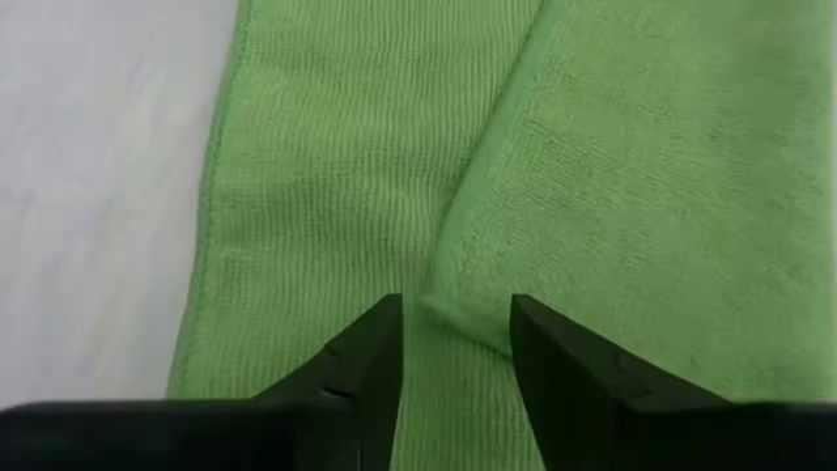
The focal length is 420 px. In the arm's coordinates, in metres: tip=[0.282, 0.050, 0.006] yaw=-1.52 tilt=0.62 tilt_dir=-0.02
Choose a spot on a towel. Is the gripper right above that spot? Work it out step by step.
Towel: at (641, 208)
Spot straight below the gripper: (453, 313)
Gap right in the image ≈ 0.062 m
Gap up in the image ≈ 0.034 m
Image right, in the arm's axes = (cos(yaw), sin(yaw)) = (cos(-1.52), sin(-1.52)) = (0.051, -0.999)
Image up, in the arm's axes = (-sin(yaw), cos(yaw)) = (0.999, 0.051)
Move = gap right · image right + gap up · image up = 0.062 · (0.051, -0.999) + 0.034 · (0.999, 0.051) = (0.037, -0.060) m
Target = tip + move = (0.282, 0.050) + (0.037, -0.060) = (0.319, -0.010) m
Length of the move = √(0.037² + (-0.060)²) = 0.070 m
Lined up (within 0.02 m)? 0.070 ≥ 0.02, so no
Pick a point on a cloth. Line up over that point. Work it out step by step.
Cloth: at (364, 80)
Spot straight below the gripper: (453, 313)
Gap right in the image ≈ -0.027 m
Gap up in the image ≈ 0.074 m
Image right, in the arm's axes = (cos(yaw), sin(yaw)) = (cos(-1.52), sin(-1.52)) = (0.051, -0.999)
Image up, in the arm's axes = (-sin(yaw), cos(yaw)) = (0.999, 0.051)
Move = gap right · image right + gap up · image up = -0.027 · (0.051, -0.999) + 0.074 · (0.999, 0.051) = (0.073, 0.031) m
Target = tip + move = (0.282, 0.050) + (0.073, 0.031) = (0.355, 0.081) m
Length of the move = √(0.073² + 0.031²) = 0.079 m
Already lined up (within 0.02 m)? 0.079 ≥ 0.02, so no
